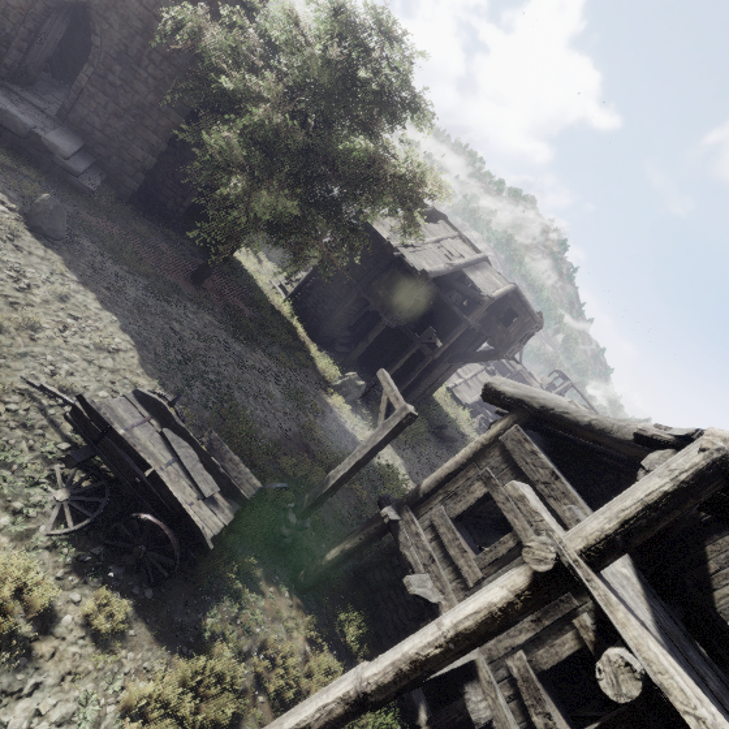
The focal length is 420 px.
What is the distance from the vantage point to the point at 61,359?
28.5 feet

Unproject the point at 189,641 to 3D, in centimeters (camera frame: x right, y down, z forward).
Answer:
(-263, 417, 655)

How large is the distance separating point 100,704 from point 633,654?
19.2 feet

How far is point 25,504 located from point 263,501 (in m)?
4.27

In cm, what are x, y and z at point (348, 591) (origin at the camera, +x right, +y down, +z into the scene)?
(-36, 545, 1021)

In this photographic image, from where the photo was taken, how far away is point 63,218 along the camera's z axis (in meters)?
11.8

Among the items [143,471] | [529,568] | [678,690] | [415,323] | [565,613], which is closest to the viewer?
[678,690]

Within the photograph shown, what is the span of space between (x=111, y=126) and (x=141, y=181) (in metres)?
2.08

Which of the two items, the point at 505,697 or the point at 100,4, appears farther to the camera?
the point at 100,4

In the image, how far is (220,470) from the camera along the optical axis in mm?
8214

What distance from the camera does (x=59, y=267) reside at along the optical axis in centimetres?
1095

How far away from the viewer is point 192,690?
20.0ft

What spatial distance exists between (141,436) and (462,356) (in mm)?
19588

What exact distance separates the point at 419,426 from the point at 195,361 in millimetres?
14611

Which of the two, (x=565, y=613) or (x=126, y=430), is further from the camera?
(x=126, y=430)

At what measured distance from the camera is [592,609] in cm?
575

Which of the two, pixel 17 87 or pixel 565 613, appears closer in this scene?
pixel 565 613

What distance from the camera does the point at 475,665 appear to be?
6.43m

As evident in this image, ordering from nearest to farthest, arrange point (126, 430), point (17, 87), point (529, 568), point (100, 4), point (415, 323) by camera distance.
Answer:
point (529, 568), point (126, 430), point (100, 4), point (17, 87), point (415, 323)

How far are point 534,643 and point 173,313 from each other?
12.8m

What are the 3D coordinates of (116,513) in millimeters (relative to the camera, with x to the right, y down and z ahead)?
(-4070, 2449, 7145)

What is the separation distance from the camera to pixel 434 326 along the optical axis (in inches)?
988

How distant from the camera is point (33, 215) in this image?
11264 millimetres
